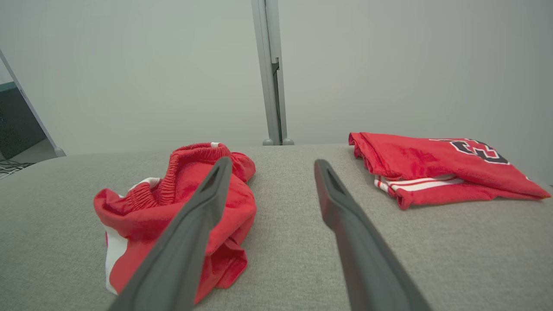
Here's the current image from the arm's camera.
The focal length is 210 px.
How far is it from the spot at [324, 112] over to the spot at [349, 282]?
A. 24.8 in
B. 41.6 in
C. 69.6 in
A.
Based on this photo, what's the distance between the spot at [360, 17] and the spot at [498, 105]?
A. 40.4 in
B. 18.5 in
B.
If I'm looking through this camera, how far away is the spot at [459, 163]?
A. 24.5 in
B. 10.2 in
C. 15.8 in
B.
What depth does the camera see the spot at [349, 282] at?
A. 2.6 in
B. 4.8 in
A.
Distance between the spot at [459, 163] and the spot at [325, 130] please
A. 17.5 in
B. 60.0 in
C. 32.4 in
A.
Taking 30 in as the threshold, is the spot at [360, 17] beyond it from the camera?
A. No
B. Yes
A.
